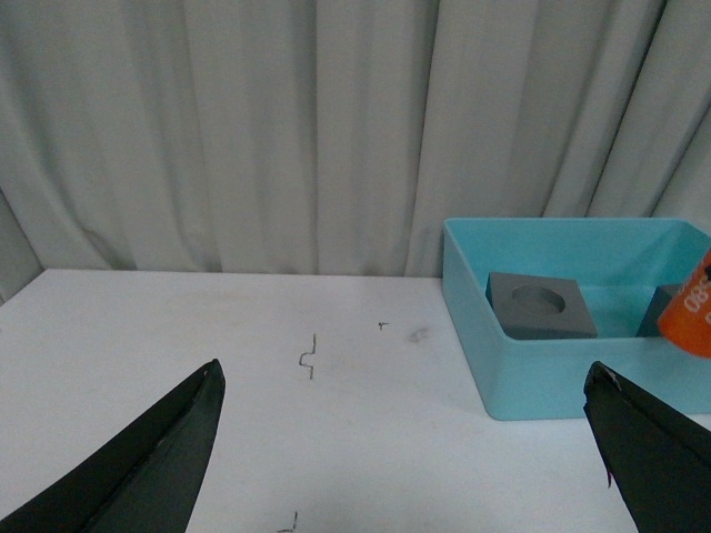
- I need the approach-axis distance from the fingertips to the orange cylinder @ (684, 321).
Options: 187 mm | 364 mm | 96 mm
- 187 mm
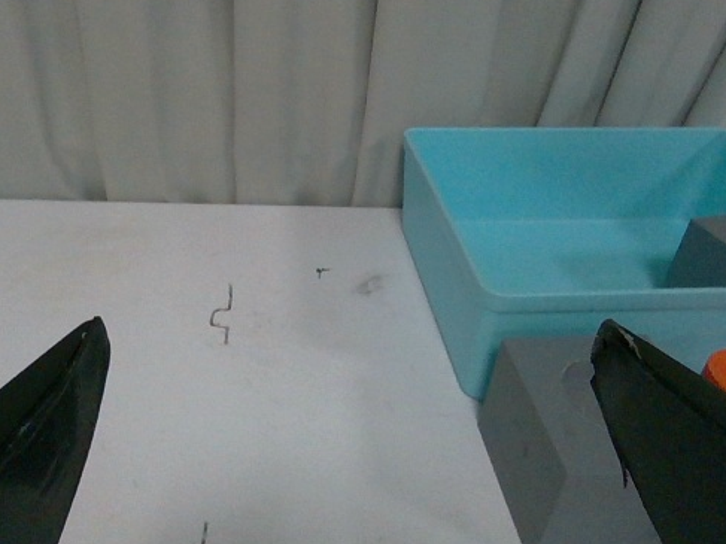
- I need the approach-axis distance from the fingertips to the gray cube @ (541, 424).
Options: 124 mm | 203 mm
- 124 mm
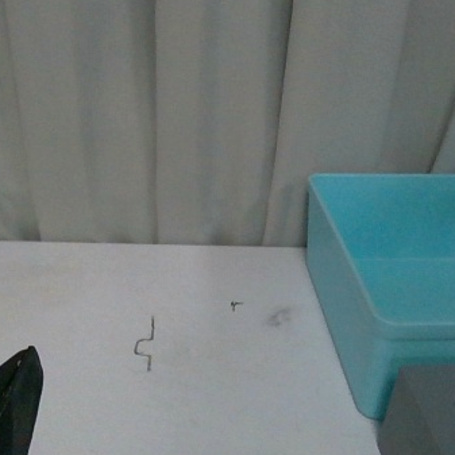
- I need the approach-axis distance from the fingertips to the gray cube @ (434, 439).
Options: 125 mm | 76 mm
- 125 mm
